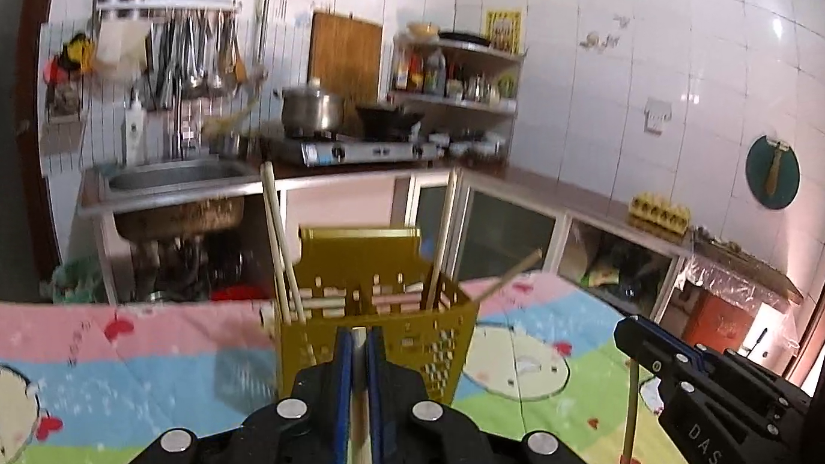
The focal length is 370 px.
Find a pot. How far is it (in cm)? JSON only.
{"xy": [313, 109], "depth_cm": 128.0}
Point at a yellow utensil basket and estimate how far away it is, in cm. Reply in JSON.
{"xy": [356, 277], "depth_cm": 31.7}
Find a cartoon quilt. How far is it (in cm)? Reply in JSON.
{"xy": [56, 399], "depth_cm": 24.6}
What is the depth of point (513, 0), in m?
1.713
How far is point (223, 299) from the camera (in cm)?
131.7
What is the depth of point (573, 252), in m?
1.350
